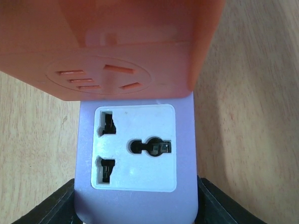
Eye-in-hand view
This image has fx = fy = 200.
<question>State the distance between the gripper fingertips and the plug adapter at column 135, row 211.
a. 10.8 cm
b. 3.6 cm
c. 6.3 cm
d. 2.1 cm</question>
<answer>d.</answer>
